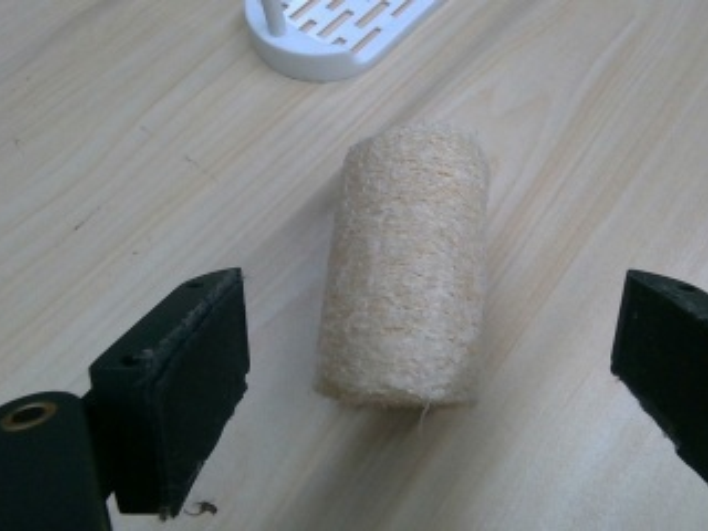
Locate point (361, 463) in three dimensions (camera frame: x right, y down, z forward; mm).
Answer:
(3, 63, 152)

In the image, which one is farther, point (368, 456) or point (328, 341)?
point (368, 456)

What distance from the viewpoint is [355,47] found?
21.9cm

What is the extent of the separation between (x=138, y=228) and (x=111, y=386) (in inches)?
5.44

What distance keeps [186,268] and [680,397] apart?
15.9cm

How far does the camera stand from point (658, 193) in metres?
0.18

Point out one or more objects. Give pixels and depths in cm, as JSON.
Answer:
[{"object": "cylinder", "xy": [403, 266], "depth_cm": 12.6}]

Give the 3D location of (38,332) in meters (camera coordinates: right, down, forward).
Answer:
(-0.110, 0.024, 0.176)

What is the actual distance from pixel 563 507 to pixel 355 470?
65 mm

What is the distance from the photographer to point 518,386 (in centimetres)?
15.7

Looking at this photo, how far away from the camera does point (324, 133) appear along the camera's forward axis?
0.664 feet

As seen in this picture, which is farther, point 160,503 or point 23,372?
point 23,372

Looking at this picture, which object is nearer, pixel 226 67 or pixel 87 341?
pixel 87 341

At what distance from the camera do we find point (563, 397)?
155 millimetres

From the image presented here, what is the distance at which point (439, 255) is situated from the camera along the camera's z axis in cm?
12.7

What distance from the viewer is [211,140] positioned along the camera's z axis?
0.670 ft

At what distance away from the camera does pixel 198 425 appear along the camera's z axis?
77 mm

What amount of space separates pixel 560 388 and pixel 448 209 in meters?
0.07
